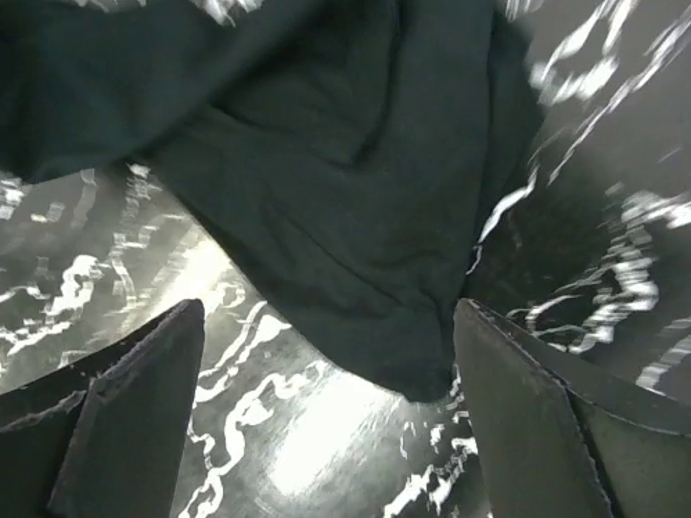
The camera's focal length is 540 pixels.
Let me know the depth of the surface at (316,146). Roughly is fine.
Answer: ~36 cm
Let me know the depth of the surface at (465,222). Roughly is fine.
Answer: ~34 cm
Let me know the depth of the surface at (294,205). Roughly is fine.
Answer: ~37 cm
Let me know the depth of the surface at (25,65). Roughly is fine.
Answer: ~38 cm
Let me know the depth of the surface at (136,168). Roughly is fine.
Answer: ~41 cm
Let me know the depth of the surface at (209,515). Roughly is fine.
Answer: ~40 cm
